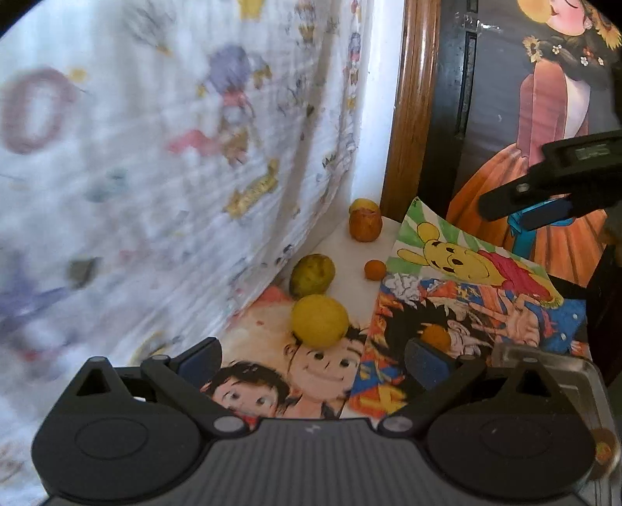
how wide is the yellow round fruit seen at (321, 321), more than 4 cm?
yes

Is it the printed white cloth or the orange dress that's farther from the camera?
the orange dress

Looking at the reddish apple, how wide is it?
6.2 cm

How far is the greenish fruit seen at (312, 274) from where the picture was taken?
35.4 cm

